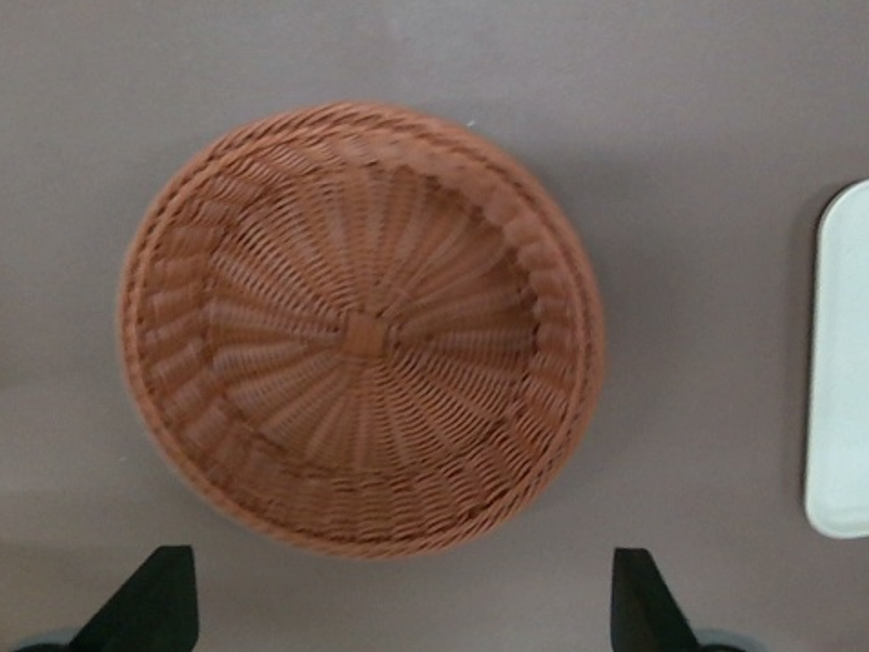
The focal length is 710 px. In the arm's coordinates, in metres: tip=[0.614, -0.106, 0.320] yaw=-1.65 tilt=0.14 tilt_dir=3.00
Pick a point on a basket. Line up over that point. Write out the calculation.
Basket: at (363, 328)
Going straight down, the gripper lands at: (443, 271)
Offset right in the image ≈ -0.053 m
Offset up in the image ≈ -0.038 m
Image right, in the arm's axes = (cos(yaw), sin(yaw)) = (cos(-1.65), sin(-1.65)) = (-0.079, -0.997)
Image up, in the arm's axes = (-sin(yaw), cos(yaw)) = (0.997, -0.079)
Move = offset right * image right + offset up * image up = -0.053 * (-0.079, -0.997) + (-0.038) * (0.997, -0.079) = (-0.034, 0.056) m
New position = tip + move = (0.614, -0.106) + (-0.034, 0.056) = (0.580, -0.050) m
Distance to move = sqrt((-0.034)^2 + 0.056^2) = 0.066 m
Already lined up (within 0.02 m)? 0.066 >= 0.02, so no
